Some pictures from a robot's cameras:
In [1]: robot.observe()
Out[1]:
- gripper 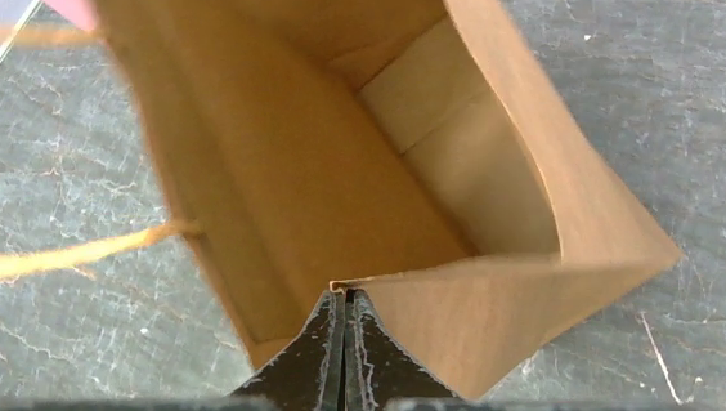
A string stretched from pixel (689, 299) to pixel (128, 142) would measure 51 cm.
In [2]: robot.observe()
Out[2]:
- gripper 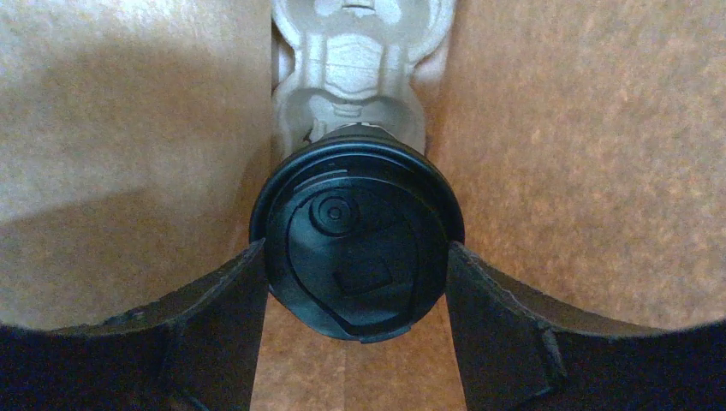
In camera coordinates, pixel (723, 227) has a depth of 10 cm.
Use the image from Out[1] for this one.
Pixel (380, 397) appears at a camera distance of 8 cm.
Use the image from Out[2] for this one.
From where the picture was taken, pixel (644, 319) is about 11 cm away.
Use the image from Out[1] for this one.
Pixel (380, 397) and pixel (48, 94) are 65 cm apart.
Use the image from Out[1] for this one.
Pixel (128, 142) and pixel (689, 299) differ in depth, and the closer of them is pixel (689, 299).
